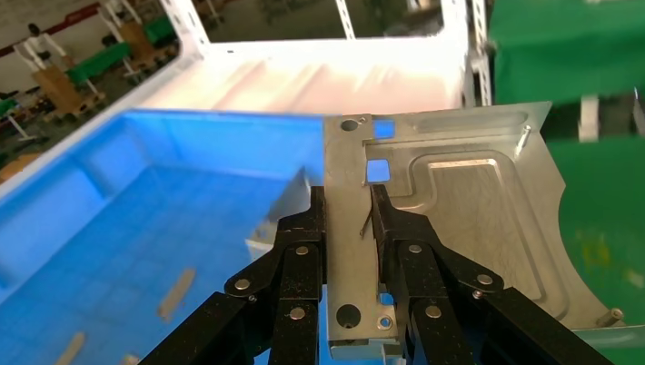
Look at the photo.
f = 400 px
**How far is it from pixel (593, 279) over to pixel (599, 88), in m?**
Straight line: 0.979m.

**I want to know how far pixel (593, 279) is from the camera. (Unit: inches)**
That's 20.3in.

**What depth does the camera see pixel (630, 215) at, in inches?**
Roughly 22.6in from the viewpoint.

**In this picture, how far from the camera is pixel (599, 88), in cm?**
Close to 123.6cm.

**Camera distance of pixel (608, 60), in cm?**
118.9cm or so.

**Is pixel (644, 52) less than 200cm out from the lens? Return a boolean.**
True

